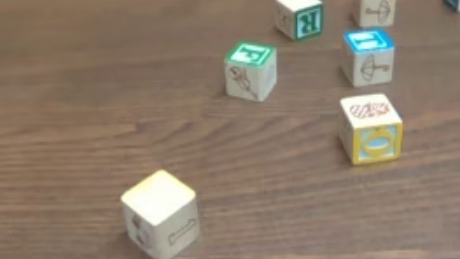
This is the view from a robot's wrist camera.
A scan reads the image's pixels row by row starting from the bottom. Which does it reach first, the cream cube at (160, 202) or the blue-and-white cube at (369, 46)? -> the cream cube
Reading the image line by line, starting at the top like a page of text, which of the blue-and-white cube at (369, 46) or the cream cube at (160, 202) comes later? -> the cream cube
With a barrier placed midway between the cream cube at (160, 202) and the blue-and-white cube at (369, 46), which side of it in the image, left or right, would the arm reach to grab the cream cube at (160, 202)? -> left
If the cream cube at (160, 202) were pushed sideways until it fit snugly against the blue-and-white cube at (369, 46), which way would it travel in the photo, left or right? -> right
